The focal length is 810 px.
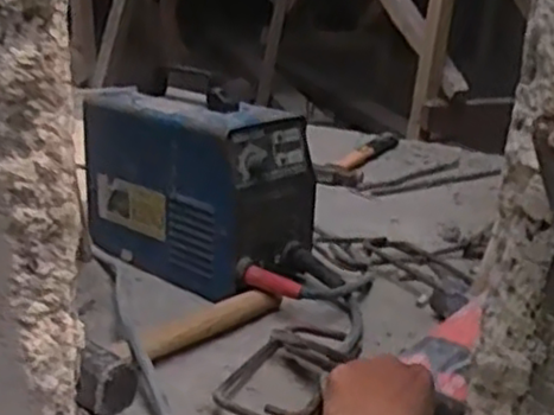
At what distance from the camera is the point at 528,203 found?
0.435 metres

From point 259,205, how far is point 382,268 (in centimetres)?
20.3

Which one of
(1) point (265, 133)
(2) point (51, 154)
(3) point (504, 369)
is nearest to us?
(2) point (51, 154)

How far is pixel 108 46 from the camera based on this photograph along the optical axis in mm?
2558

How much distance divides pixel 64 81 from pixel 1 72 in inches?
1.25

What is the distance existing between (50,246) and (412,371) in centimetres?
28.4

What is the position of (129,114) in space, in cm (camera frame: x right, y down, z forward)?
(-17.5, -11.0, 96.2)

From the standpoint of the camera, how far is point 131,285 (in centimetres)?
92.6

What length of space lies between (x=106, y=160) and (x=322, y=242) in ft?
0.956

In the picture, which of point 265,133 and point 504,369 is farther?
point 265,133

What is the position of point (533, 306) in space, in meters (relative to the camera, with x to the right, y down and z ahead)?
(0.141, 0.055, 0.447)

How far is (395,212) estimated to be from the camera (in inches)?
49.75

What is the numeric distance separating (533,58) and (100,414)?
0.448m

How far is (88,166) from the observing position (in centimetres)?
103.8

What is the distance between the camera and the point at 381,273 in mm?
1001

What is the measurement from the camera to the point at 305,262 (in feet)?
3.117

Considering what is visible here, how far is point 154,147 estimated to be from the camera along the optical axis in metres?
0.938

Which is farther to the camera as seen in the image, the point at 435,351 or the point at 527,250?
the point at 435,351

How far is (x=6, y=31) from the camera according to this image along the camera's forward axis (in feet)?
1.283

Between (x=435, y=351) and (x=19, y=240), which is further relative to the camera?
(x=435, y=351)

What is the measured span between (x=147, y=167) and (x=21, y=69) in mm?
567

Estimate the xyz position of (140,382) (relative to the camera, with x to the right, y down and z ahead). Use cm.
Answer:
(-12.2, 15.6, 70.7)

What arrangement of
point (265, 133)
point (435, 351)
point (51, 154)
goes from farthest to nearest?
point (265, 133), point (435, 351), point (51, 154)
